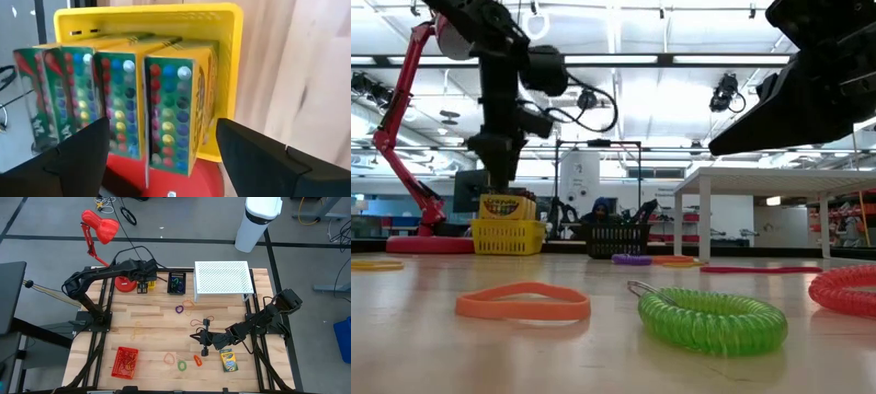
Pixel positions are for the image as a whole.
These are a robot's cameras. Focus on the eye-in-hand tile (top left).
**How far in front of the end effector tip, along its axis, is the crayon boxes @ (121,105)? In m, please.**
0.026 m.

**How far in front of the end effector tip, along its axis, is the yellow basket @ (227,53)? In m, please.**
0.054 m.

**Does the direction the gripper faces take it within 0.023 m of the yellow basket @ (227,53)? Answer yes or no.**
No.

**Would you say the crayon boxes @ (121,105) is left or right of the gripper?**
Left.

